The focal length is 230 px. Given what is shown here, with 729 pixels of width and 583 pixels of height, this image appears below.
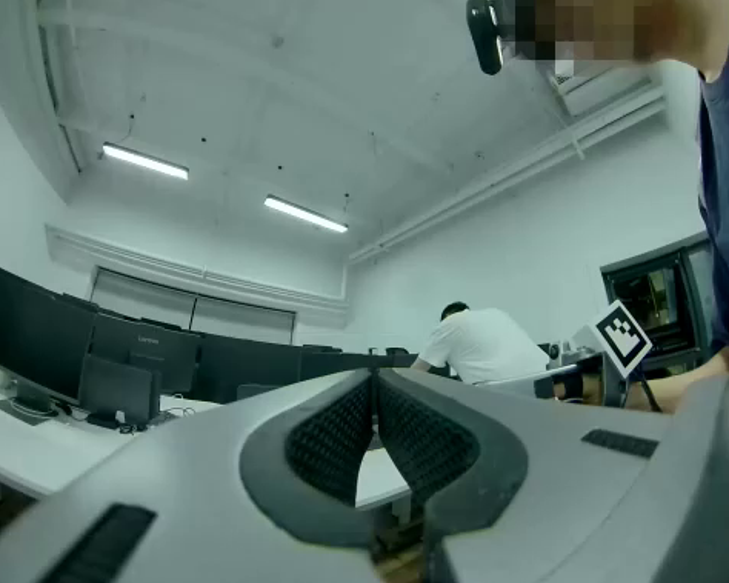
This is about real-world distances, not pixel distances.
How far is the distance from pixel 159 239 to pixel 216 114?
2.137 metres

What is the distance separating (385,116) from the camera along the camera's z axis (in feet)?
6.553

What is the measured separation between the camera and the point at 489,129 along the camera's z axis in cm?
199.2

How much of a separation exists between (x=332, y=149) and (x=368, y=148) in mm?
444

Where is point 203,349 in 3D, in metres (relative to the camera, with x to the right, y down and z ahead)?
(-0.886, 0.347, 1.152)

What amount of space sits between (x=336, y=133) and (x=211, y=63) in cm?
153.9

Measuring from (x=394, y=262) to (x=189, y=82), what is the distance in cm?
366.6

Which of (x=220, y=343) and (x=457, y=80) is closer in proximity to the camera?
(x=220, y=343)

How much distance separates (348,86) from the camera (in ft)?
5.569

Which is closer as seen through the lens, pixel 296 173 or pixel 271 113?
pixel 271 113

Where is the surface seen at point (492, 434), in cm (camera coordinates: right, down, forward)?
(3.7, 4.3, 5.9)

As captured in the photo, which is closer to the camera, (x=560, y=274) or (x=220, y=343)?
(x=220, y=343)

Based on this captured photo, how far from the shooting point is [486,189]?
2219 millimetres

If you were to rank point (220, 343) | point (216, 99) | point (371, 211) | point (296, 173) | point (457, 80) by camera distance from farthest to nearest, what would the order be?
point (371, 211)
point (296, 173)
point (216, 99)
point (457, 80)
point (220, 343)

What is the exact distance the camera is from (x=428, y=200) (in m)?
3.273

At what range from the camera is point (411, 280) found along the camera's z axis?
11.173 feet

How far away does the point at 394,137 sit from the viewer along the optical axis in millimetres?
2225

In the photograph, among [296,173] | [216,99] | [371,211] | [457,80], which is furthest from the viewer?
[371,211]

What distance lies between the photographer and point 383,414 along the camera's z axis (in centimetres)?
10.5

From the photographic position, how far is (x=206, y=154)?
2.475 meters

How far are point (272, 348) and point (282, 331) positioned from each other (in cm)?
316.4

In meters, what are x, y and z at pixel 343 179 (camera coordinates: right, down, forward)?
(-0.300, -1.572, 3.003)

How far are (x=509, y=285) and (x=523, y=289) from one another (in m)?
0.160
